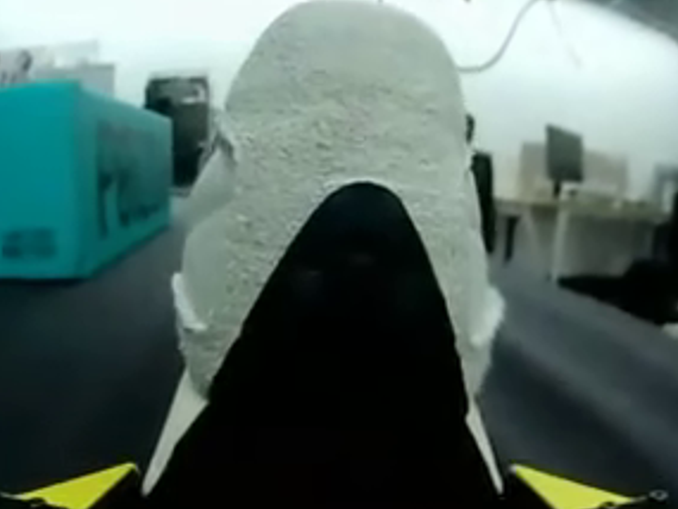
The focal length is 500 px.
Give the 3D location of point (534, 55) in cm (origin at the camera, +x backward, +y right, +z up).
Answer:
(-323.6, 140.1, 144.5)

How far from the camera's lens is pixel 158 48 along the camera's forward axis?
2841 millimetres

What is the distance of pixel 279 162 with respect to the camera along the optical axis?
84 mm

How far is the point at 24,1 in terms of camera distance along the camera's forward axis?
8.641 ft

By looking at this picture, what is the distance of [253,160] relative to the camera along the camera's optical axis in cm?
8.4

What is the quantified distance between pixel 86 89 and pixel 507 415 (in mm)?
371

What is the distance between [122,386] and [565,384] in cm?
18.6

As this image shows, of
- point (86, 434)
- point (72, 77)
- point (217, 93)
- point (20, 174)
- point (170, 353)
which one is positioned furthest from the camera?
point (217, 93)

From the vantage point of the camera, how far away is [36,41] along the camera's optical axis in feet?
8.851

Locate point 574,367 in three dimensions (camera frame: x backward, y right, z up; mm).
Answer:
(-216, 112, -52)

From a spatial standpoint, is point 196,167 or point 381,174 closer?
point 381,174

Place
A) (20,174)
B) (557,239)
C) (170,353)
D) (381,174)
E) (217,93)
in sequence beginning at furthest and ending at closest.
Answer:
(557,239)
(217,93)
(20,174)
(170,353)
(381,174)

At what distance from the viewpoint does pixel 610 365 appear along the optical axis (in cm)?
21.8

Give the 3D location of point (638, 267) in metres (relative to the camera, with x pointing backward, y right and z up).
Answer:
(-2.913, 1.986, -0.062)

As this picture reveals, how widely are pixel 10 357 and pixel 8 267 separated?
0.595 feet

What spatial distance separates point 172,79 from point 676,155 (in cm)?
392.6

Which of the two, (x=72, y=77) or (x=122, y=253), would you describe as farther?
(x=72, y=77)

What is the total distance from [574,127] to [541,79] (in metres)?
0.435

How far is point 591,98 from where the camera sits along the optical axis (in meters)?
3.349

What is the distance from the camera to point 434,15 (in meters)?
3.087

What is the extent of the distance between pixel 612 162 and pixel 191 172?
297.7cm

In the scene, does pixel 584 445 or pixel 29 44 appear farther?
pixel 29 44

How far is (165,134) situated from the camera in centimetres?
65.6
